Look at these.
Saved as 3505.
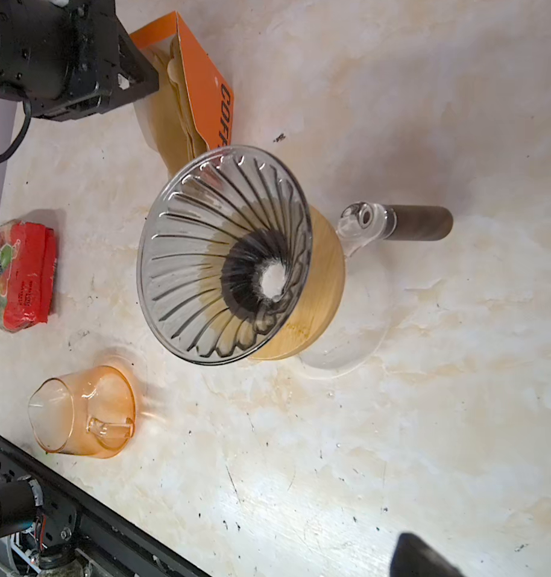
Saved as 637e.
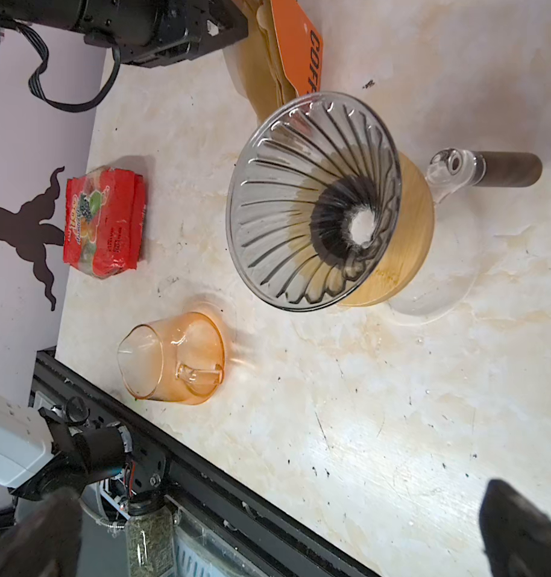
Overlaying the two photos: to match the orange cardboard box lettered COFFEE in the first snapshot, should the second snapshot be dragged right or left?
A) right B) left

B

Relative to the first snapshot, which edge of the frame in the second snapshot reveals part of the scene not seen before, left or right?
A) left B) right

A

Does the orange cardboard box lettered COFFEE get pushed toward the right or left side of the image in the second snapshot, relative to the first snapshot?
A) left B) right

B

